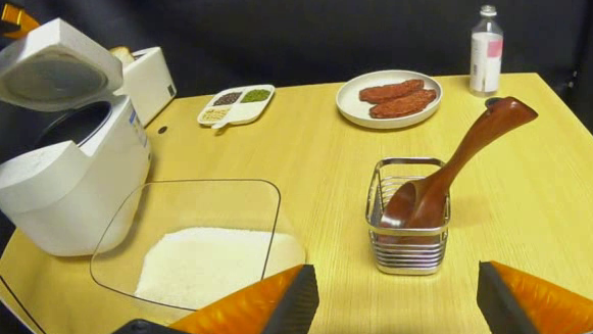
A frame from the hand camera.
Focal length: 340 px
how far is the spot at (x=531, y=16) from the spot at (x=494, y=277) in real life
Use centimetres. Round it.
approx 89 cm
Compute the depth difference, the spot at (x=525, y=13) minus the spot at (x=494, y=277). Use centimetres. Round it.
Around 50 cm deeper.
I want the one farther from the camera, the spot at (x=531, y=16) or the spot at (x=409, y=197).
That would be the spot at (x=531, y=16).
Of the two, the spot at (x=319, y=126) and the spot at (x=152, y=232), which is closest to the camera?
The spot at (x=152, y=232) is closer to the camera.
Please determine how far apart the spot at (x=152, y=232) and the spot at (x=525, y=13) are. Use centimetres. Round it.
About 99 cm apart.
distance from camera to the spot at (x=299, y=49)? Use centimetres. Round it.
That's 81 cm.
